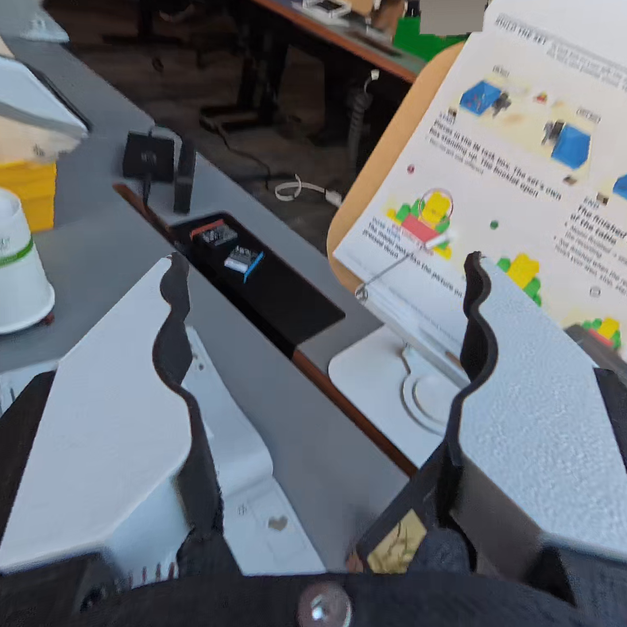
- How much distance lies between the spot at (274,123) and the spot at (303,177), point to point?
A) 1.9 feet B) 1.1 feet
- A
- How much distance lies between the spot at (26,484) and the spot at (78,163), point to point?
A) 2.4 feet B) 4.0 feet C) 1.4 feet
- A
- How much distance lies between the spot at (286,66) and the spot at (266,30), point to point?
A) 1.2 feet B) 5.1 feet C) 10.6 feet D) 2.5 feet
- B
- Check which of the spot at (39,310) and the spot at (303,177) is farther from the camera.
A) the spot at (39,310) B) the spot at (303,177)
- B
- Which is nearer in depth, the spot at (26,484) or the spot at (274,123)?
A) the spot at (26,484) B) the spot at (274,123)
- A
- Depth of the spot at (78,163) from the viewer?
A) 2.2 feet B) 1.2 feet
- A
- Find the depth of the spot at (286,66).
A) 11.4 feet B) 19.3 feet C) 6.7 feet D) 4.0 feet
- A
